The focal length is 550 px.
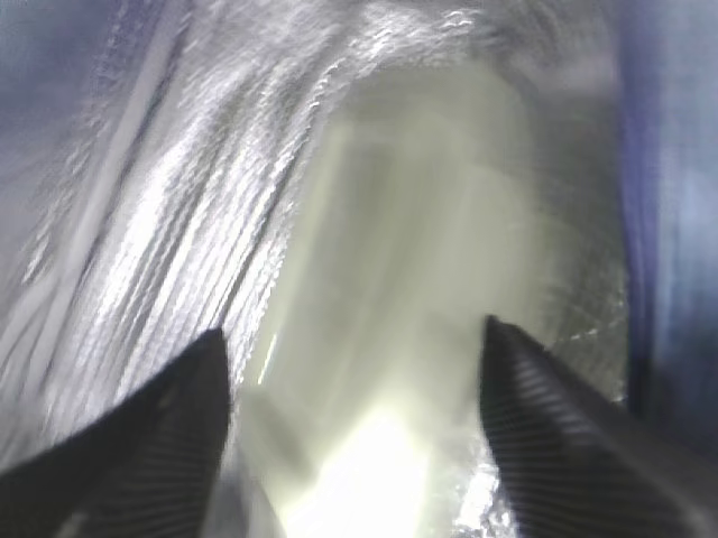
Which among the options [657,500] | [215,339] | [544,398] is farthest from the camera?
[215,339]

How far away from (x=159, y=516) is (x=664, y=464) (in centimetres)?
7.0

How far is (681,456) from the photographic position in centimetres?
7.2

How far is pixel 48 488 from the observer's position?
0.212 ft

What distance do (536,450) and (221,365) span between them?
0.202 ft

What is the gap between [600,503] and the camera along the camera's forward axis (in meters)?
0.070

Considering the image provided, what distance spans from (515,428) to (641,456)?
1.23 inches

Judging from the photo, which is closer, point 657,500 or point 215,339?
point 657,500

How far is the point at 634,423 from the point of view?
0.082 meters

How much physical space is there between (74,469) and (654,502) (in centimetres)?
6.8

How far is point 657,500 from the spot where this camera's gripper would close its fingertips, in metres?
0.069

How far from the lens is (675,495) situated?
62 mm

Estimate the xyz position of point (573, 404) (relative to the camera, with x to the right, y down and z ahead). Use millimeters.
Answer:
(33, 24, 85)

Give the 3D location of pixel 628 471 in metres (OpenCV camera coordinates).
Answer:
(0.033, 0.027, 0.068)

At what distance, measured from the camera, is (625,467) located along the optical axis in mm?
69

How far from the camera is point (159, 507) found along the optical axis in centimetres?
8.1

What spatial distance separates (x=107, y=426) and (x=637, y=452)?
0.240ft

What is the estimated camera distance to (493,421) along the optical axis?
113 millimetres

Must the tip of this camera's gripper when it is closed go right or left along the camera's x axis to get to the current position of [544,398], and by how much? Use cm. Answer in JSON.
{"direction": "right", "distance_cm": 3.1}

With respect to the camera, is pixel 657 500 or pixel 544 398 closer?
pixel 657 500

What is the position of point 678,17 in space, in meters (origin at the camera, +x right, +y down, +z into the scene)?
(0.098, -0.072, 0.172)

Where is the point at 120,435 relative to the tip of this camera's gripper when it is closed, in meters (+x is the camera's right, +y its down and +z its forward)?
(-0.032, 0.001, -0.044)

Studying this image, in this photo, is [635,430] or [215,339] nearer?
[635,430]

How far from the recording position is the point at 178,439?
0.296 ft

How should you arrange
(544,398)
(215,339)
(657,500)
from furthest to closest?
1. (215,339)
2. (544,398)
3. (657,500)
